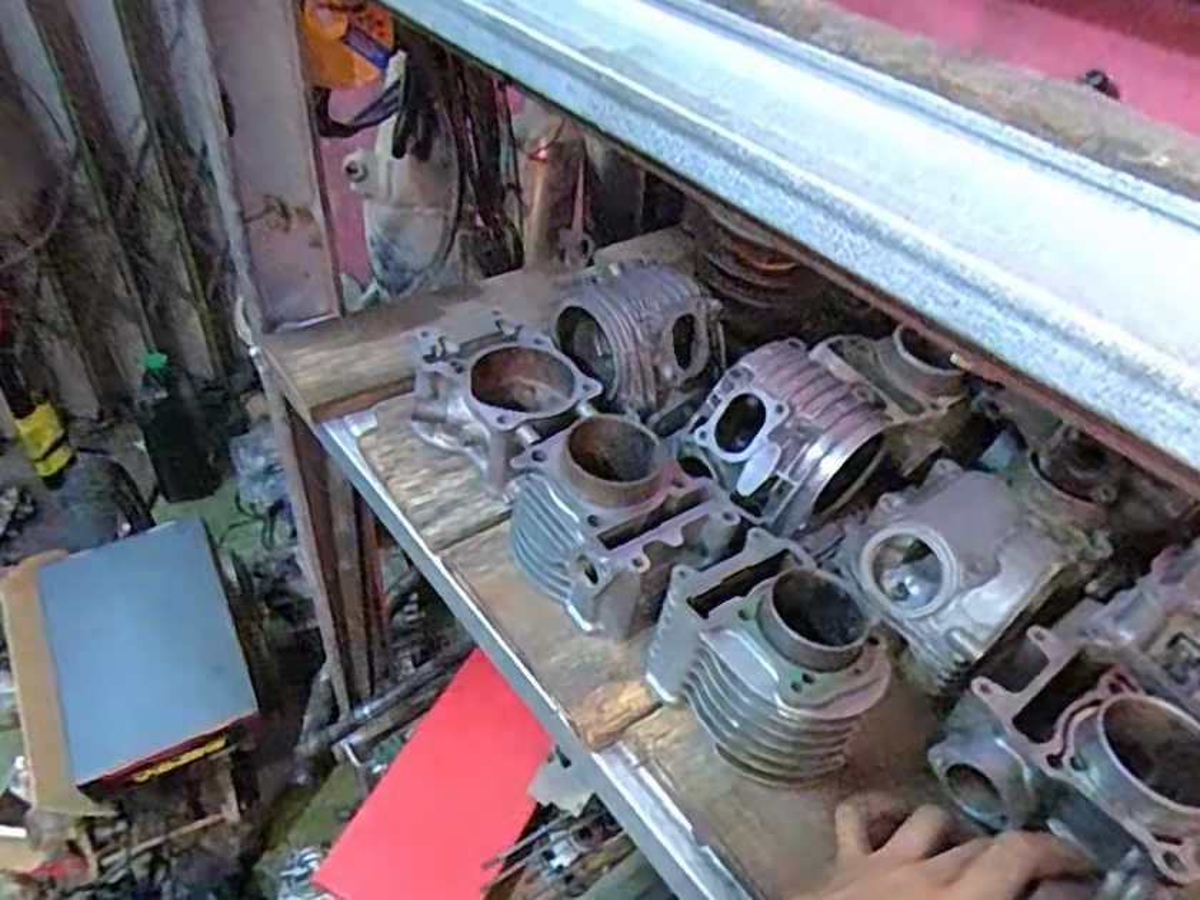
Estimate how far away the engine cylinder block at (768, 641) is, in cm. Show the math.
Edges: (674, 569), (853, 739)
Physical size ≈ 14.0 cm
Size in pixels = √((853 - 674)² + (739 - 569)²) = 247 px
Focal length ≈ 850 px
Depth = focal length × physical size / size in pixels = 850 × 14.0 / 247 = 48.2 cm
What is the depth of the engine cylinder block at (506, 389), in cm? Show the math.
Edges: (418, 331), (541, 441)
Physical size ≈ 12.3 cm
Size in pixels = √((541 - 418)² + (441 - 331)²) = 165 px
Depth = focal length × physical size / size in pixels = 850 × 12.3 / 165 = 63.4 cm
